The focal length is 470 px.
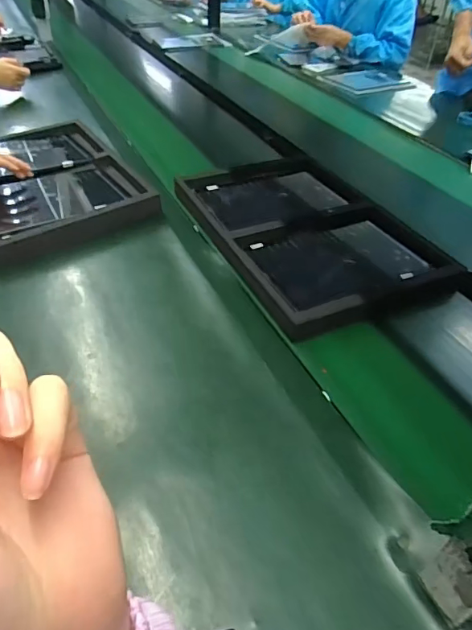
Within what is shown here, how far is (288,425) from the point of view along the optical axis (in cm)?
51.4

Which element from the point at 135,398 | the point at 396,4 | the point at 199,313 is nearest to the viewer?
the point at 135,398

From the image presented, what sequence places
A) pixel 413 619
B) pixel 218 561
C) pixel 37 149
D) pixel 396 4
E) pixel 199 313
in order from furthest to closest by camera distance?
pixel 396 4, pixel 37 149, pixel 199 313, pixel 218 561, pixel 413 619

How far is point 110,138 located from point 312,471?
862mm

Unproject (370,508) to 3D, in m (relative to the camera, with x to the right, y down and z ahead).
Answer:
(0.123, 0.177, 0.447)

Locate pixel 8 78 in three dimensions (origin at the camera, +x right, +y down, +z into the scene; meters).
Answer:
(-0.601, -0.624, 1.193)

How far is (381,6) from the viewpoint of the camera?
1544 millimetres

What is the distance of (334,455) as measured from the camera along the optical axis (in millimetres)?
489

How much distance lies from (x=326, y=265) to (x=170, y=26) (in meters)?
1.765

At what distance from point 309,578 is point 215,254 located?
46.0 centimetres

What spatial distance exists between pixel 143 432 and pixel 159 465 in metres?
0.041

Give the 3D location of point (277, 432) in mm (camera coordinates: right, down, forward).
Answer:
(43, 124, 509)

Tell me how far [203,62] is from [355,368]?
5.942 feet

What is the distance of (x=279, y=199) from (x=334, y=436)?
0.476 meters

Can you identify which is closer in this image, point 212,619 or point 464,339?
point 212,619

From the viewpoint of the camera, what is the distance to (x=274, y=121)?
1852 millimetres

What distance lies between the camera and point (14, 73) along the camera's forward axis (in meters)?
1.193

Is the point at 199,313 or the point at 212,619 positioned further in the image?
the point at 199,313

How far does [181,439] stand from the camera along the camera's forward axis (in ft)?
1.679

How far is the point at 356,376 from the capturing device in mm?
578

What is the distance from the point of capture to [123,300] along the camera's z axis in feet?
2.154

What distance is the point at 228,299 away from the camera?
0.663m

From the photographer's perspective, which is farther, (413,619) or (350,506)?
(350,506)
